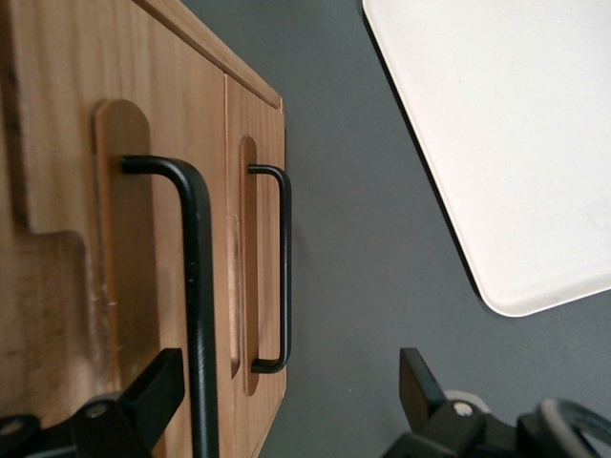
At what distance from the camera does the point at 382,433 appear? 43.5 cm
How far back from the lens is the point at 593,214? 36.3 cm
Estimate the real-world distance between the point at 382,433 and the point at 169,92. 43.2 cm
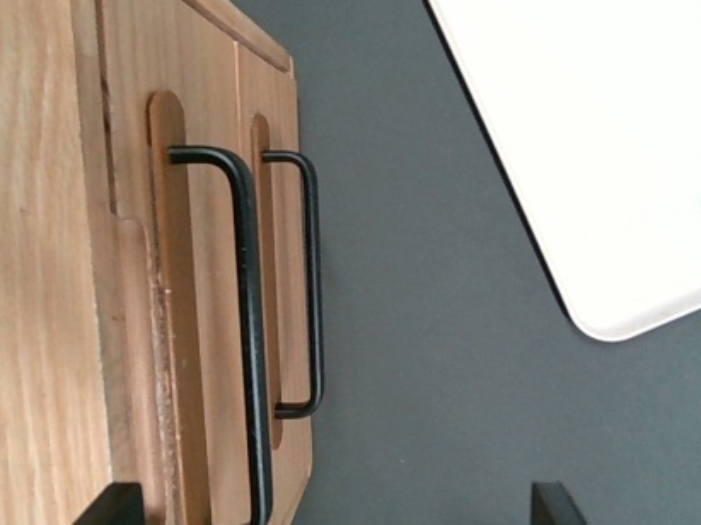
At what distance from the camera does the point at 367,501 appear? 56.6 cm
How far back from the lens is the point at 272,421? 40.9 cm
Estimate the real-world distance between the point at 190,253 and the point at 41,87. 9.2 cm
